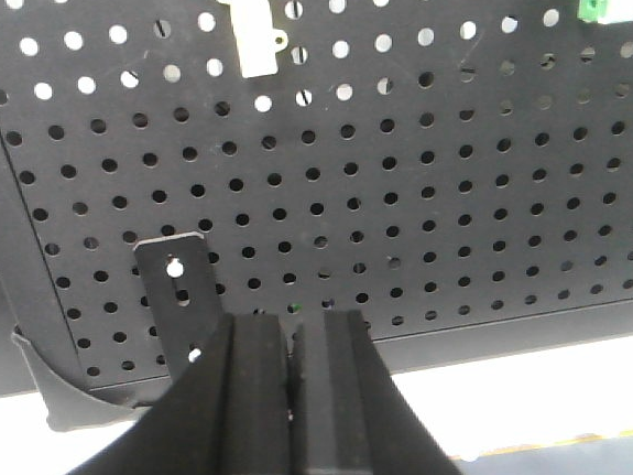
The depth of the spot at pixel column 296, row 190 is 9 inches.
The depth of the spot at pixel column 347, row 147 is 9 inches.
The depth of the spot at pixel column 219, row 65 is 8 inches.
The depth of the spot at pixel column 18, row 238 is 9 inches.
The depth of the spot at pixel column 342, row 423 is 3 inches.
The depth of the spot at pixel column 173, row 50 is 8 inches.
